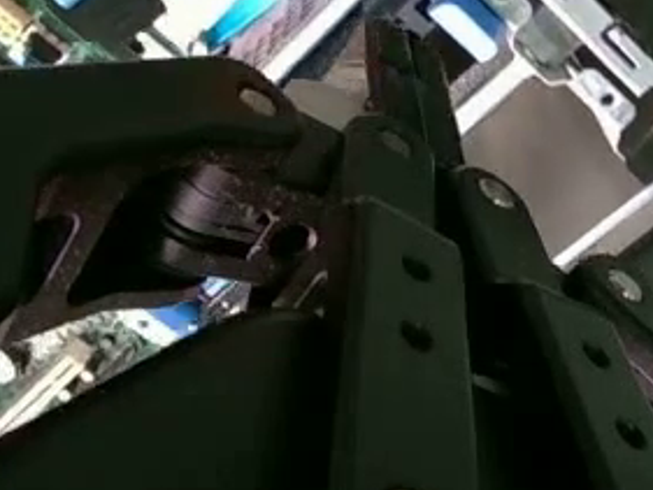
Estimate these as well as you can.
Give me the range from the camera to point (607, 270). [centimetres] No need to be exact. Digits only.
12
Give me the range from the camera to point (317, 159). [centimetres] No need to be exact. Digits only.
12
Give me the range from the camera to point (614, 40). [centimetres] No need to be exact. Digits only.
19
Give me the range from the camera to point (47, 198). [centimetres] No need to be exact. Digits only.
9
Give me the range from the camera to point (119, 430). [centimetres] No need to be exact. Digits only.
7
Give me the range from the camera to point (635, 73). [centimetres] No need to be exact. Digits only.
19
